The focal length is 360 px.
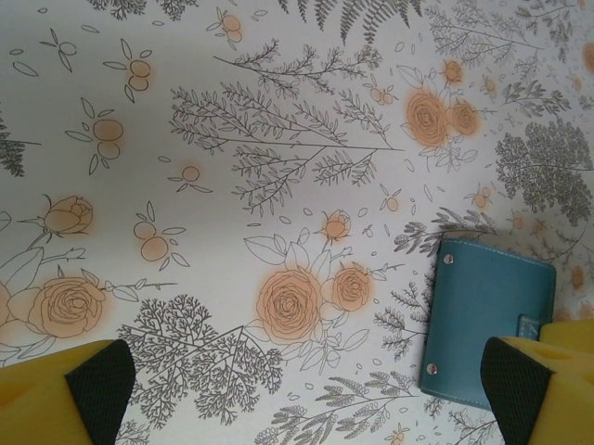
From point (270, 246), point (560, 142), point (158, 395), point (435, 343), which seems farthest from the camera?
point (560, 142)

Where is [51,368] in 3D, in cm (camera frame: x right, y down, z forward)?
(-5.2, 3.0, 7.4)

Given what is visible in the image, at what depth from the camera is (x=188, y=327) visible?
0.580 feet

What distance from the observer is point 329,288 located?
21.4cm

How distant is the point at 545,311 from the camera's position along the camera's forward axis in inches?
9.59

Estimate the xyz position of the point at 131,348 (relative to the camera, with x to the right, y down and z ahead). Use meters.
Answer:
(-0.077, 0.057, 0.165)

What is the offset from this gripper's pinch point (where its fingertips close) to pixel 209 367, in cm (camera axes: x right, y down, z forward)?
(-4.7, 3.7, 8.5)

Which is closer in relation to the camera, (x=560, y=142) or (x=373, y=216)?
(x=373, y=216)

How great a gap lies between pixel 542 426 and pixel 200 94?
195 mm

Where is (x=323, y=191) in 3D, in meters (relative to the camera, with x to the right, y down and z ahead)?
(0.014, -0.019, 0.221)

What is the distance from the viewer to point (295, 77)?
0.22 meters

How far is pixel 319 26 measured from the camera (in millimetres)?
237

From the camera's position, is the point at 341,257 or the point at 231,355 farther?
the point at 341,257

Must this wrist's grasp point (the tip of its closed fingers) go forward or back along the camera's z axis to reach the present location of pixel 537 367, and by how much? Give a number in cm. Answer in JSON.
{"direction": "back", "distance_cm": 2.1}

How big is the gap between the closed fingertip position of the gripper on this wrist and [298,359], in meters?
0.11

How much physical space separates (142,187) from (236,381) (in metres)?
0.11

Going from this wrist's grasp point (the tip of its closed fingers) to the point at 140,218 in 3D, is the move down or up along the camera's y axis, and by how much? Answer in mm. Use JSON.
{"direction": "up", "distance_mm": 37}

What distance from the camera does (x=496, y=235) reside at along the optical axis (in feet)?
0.94

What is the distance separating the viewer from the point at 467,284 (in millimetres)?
237

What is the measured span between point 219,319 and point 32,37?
0.16 meters

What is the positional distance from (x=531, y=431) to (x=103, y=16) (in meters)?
0.23

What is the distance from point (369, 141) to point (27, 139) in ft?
0.62

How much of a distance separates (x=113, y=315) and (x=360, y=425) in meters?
0.15

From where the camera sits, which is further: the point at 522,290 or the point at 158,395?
the point at 522,290

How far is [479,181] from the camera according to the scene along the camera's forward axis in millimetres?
287

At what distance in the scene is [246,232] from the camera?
0.644 feet

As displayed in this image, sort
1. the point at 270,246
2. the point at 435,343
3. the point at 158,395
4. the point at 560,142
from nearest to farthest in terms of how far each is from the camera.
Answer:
the point at 158,395, the point at 270,246, the point at 435,343, the point at 560,142
